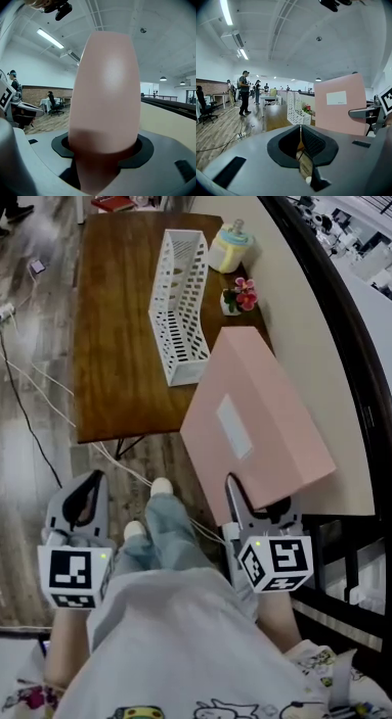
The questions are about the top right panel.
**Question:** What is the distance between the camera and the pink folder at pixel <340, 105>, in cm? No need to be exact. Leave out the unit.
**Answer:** 20

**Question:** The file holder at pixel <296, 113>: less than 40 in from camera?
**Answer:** yes

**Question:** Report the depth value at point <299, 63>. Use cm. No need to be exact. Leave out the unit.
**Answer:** 445

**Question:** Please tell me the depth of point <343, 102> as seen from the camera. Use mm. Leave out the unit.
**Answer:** 196

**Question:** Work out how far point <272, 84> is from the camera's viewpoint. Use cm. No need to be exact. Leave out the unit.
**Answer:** 591

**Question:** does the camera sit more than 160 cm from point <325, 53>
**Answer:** yes

